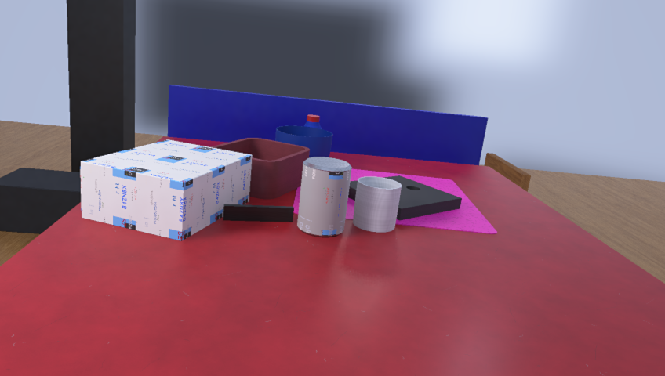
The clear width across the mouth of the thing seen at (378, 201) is 0.07 m.
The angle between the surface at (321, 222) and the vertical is 0 degrees.
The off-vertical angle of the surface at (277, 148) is 0 degrees.
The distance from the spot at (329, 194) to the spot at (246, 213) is 0.14 m.
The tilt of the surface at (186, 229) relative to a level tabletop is 90 degrees.
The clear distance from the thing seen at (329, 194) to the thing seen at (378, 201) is 0.03 m.
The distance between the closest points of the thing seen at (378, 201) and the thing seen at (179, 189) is 0.19 m.
